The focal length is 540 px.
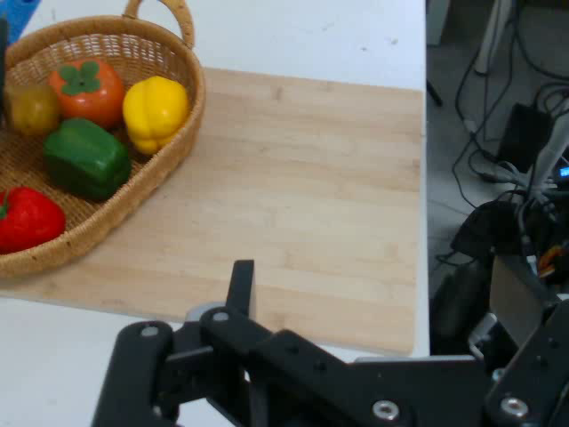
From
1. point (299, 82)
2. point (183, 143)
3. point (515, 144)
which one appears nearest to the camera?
point (183, 143)

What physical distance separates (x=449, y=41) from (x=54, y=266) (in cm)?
151.0

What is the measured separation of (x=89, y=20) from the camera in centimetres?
68.1

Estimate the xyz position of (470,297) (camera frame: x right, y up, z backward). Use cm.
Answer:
(35.1, -16.0, -102.3)

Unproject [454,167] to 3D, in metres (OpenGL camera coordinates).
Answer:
(0.445, 0.119, -1.418)

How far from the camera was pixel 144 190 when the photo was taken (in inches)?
22.37

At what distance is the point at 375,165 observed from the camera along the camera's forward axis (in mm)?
648

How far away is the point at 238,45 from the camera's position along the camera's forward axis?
79.2 cm

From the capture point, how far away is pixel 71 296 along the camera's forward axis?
551mm

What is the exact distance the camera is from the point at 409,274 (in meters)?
0.564

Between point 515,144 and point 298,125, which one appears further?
point 515,144

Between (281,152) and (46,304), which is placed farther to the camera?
(281,152)

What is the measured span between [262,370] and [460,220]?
1.284 meters

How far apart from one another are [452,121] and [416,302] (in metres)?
1.080

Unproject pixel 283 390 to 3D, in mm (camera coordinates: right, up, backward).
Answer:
(0, -37, -112)

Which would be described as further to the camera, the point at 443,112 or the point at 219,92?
the point at 443,112

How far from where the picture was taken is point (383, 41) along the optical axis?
0.796 m

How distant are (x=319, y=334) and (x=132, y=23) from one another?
1.464 ft

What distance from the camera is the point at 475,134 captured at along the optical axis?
1474 mm

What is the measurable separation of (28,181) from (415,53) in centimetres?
54.3

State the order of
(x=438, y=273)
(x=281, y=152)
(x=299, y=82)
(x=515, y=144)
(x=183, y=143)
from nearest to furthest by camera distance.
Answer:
(x=183, y=143) → (x=281, y=152) → (x=299, y=82) → (x=438, y=273) → (x=515, y=144)

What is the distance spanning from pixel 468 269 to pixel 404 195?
0.503 m

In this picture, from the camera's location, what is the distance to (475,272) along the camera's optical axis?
3.405ft
